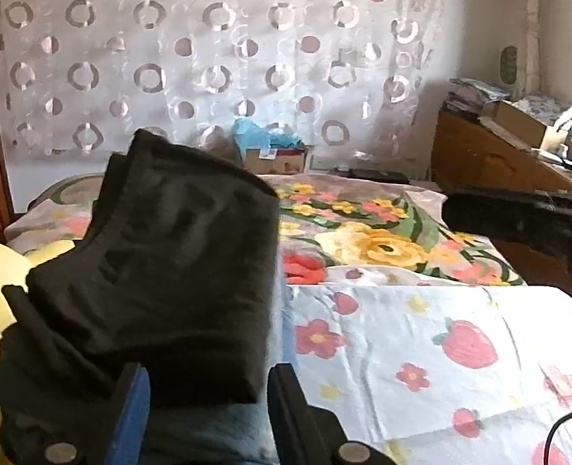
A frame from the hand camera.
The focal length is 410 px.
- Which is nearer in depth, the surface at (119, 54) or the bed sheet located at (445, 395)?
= bed sheet located at (445, 395)
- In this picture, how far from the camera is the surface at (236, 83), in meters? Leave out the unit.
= 1.891
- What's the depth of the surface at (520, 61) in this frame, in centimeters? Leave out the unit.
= 180.7
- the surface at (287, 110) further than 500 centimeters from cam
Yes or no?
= No.
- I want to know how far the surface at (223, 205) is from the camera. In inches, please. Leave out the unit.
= 12.0
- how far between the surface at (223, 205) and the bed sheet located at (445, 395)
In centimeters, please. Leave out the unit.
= 26.0
